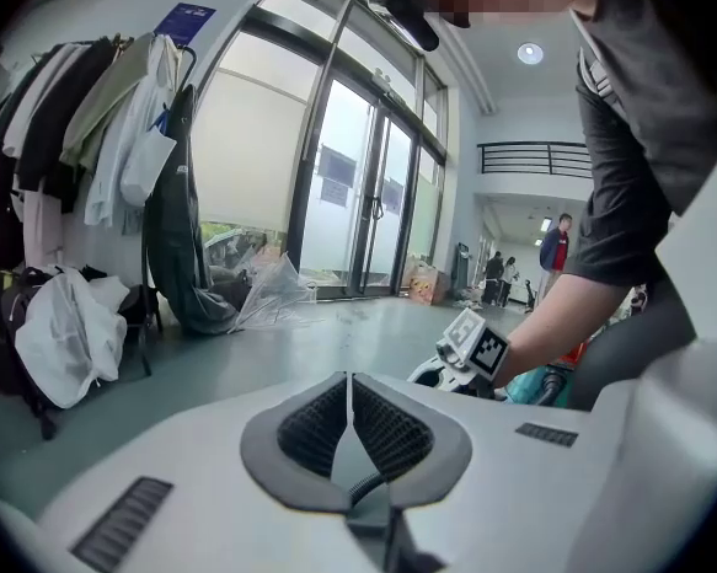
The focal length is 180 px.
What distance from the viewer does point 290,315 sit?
1224 mm

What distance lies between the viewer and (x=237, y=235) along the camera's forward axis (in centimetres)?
135.3

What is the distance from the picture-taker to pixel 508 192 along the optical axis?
299.3 centimetres

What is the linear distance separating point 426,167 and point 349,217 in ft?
6.22

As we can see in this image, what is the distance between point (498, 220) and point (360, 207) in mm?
5013

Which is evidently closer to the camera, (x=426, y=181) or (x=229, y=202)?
(x=229, y=202)

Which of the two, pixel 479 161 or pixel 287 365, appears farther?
pixel 479 161

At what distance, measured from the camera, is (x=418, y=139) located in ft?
7.51

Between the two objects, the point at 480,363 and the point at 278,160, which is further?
the point at 278,160

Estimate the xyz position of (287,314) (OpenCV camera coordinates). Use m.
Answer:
(-0.481, 0.189, 1.196)

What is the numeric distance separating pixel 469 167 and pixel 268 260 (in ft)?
13.34

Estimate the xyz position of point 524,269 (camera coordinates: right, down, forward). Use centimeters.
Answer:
(486.0, -46.8, 441.2)

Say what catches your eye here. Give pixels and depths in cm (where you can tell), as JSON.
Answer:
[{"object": "coats", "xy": [81, 133]}, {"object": "doors", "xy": [363, 182], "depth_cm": 187.3}]

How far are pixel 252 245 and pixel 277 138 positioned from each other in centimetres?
93.1

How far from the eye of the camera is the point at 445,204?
117.36 inches

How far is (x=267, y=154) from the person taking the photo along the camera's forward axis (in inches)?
47.20

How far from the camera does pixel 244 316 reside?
1.00 meters

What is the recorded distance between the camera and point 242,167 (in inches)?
43.82
